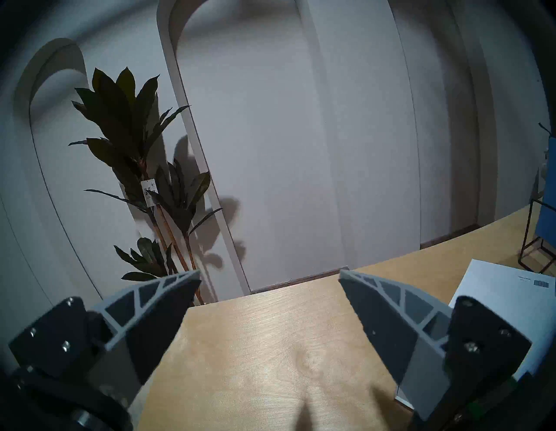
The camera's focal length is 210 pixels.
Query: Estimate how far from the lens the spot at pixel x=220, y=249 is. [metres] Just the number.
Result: 1.33
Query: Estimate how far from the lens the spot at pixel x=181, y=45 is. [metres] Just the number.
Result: 1.10
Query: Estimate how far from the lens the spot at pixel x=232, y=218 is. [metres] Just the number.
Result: 1.47
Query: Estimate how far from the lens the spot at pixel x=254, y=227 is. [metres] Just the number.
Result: 1.50
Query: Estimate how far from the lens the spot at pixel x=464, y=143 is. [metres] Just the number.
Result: 1.38
